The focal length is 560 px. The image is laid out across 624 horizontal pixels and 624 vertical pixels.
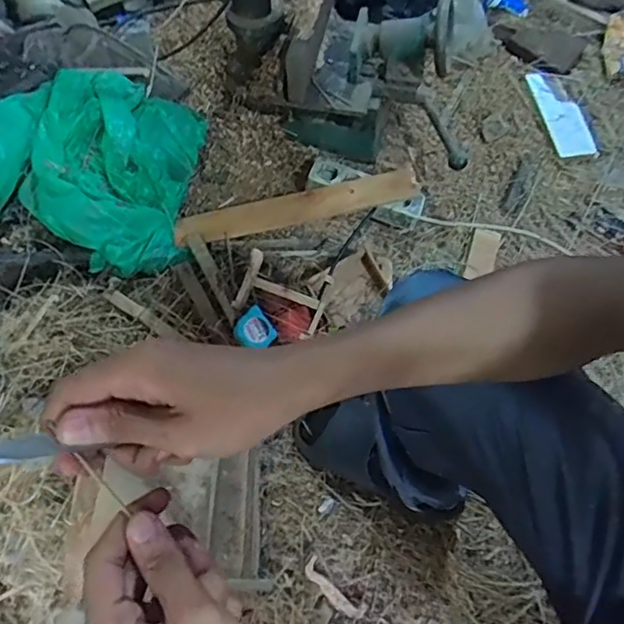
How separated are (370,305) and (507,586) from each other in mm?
438

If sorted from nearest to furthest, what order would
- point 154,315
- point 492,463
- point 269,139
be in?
1. point 492,463
2. point 154,315
3. point 269,139

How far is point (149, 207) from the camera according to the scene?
892mm

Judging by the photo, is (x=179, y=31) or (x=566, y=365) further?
(x=179, y=31)

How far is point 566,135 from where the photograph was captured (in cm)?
109.5

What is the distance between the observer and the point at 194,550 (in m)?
0.280

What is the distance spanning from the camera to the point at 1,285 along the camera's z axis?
83.3cm

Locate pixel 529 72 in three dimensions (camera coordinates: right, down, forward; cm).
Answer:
(44.9, -49.3, 116.3)

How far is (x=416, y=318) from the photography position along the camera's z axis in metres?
0.320

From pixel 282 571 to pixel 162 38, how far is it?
104.6 centimetres

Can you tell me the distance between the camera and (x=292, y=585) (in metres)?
0.748

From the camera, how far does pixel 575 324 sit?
34.7 centimetres

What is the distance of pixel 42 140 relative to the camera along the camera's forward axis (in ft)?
2.749

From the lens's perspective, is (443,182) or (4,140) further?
(443,182)

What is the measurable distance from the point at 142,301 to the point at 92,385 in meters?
0.631

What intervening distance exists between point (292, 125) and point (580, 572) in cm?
79.5

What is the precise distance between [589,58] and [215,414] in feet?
4.237

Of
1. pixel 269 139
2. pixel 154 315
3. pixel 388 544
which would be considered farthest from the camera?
pixel 269 139

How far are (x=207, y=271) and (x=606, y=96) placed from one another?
0.910m

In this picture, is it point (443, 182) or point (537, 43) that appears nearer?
point (443, 182)

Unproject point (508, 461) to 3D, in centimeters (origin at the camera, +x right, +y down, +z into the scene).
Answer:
(14.3, 10.9, 41.0)

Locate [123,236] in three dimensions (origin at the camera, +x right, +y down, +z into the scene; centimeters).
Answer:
(-28.2, -11.2, 84.2)

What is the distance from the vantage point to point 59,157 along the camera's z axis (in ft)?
2.767
